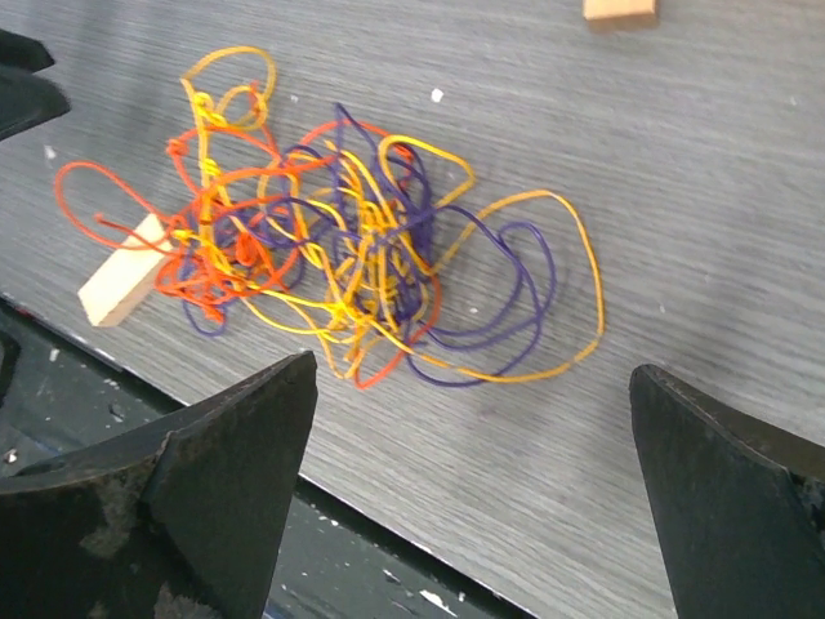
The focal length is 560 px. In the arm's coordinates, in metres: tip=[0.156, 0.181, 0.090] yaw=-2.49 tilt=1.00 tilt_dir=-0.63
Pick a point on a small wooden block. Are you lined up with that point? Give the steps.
Small wooden block: at (115, 289)
Where the gripper would land if it went straight down: (556, 363)
Gap right in the picture ≈ -0.243 m
Gap up in the picture ≈ 0.037 m
Picture right, in the arm's axes = (cos(yaw), sin(yaw)) = (cos(-2.49), sin(-2.49)) = (-0.795, -0.606)
Picture up, in the arm's axes = (-sin(yaw), cos(yaw)) = (0.606, -0.795)
Move = gap right * picture right + gap up * picture up = -0.243 * (-0.795, -0.606) + 0.037 * (0.606, -0.795) = (0.216, 0.118) m
Target = tip + move = (0.156, 0.181) + (0.216, 0.118) = (0.372, 0.299) m
Length of the move = sqrt(0.216^2 + 0.118^2) = 0.246 m
Lined up (within 0.02 m)? 0.246 >= 0.02, so no
